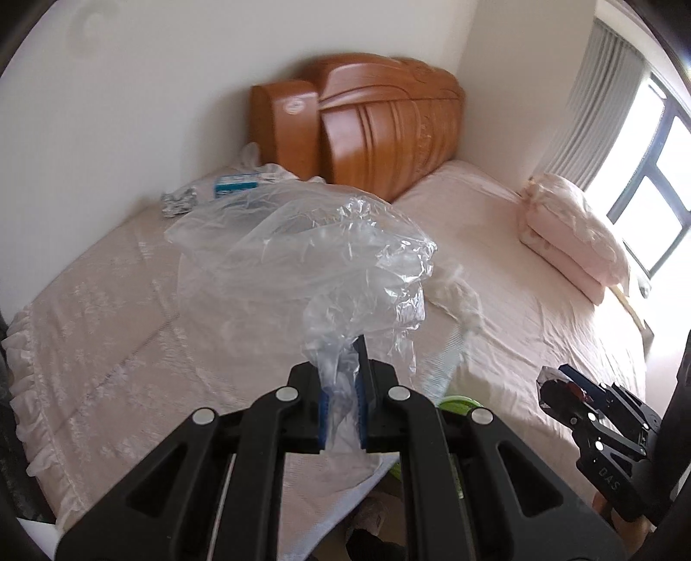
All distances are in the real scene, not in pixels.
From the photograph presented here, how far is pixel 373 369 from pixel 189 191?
54.3 centimetres

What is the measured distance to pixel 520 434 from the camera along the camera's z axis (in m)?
0.552

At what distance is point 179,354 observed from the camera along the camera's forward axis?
273 millimetres

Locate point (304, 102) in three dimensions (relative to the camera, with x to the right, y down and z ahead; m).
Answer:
(-0.080, -0.393, 0.487)

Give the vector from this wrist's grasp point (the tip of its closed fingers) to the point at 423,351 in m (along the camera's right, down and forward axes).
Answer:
(0.108, 0.055, 0.195)

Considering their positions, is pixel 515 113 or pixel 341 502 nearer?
pixel 341 502

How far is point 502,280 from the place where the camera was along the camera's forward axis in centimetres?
89.0

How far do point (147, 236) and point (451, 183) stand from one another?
1.380m

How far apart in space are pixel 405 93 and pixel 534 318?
95.7 cm

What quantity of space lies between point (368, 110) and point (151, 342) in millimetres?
764

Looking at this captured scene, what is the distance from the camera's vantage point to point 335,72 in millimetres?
501

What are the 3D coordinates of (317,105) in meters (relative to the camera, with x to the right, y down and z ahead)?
(-0.054, -0.408, 0.518)

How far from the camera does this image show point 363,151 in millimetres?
695

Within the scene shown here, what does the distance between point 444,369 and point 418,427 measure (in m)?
0.301

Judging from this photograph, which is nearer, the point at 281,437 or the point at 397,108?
the point at 281,437

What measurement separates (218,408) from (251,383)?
0.049 m

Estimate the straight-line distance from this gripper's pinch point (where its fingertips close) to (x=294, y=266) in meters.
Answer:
0.065

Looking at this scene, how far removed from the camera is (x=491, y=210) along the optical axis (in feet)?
3.919

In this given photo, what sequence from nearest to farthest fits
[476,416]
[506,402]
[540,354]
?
[476,416] < [506,402] < [540,354]

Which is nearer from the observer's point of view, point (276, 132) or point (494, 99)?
point (276, 132)

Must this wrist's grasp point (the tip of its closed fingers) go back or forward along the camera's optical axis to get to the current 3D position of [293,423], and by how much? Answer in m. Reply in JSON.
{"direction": "back", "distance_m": 0.064}

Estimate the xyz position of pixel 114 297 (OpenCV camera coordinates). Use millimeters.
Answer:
(-347, 25, 297)

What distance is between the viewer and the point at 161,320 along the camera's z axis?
0.964 feet

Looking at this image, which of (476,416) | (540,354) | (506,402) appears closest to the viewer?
(476,416)

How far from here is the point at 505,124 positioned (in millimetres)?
1229

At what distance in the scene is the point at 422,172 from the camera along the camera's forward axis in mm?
1164

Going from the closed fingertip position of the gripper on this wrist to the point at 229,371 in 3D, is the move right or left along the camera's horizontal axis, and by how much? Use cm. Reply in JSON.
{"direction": "left", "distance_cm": 12.8}
